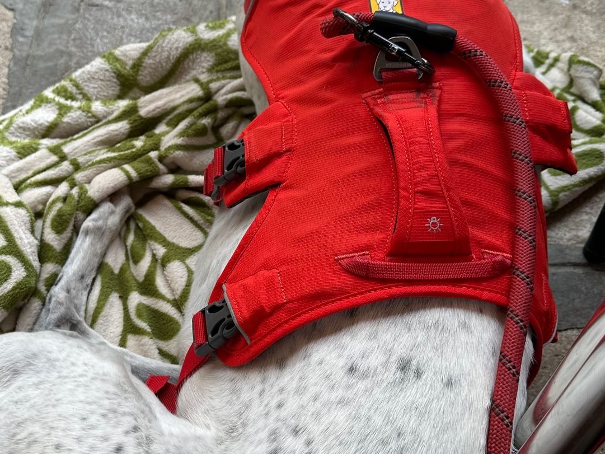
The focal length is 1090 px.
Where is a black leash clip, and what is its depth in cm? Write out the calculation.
Pixel: (385, 45)
Edge pixels: (333, 10), (432, 72)
Apparent size = √((432 − 333)² + (72 − 10)²) = 117 px
True size ≈ 8.0 cm
Distance = focal length × true size / apparent size = 1090 × 8.0 / 117 = 74.5 cm
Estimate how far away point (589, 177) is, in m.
1.07
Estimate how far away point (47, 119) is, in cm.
110.1
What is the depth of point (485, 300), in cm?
69.2
